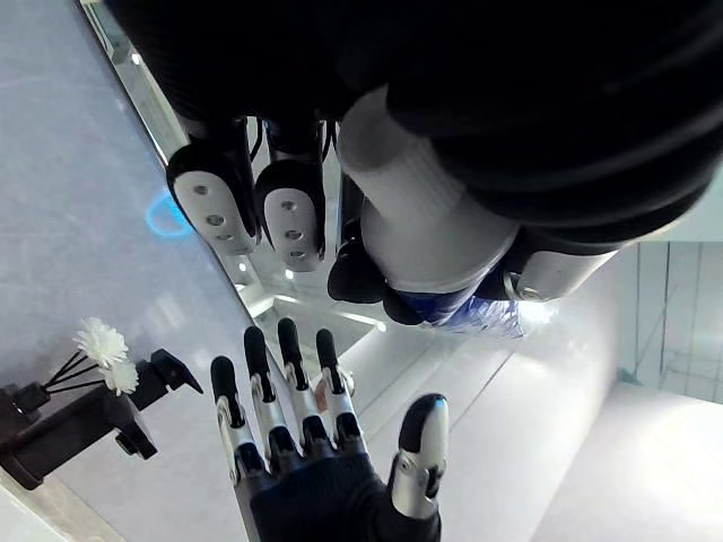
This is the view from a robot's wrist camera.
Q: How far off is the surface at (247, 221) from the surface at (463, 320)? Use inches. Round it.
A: That's roughly 3 inches.
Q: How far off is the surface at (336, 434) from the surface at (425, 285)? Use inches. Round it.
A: That's roughly 6 inches.
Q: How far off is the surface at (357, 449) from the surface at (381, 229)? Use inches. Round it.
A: That's roughly 6 inches.
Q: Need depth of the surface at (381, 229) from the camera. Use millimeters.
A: Its depth is about 82 millimeters.
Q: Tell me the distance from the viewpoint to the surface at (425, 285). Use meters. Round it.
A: 0.09 meters.
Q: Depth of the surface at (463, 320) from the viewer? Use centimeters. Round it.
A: Maybe 13 centimeters.
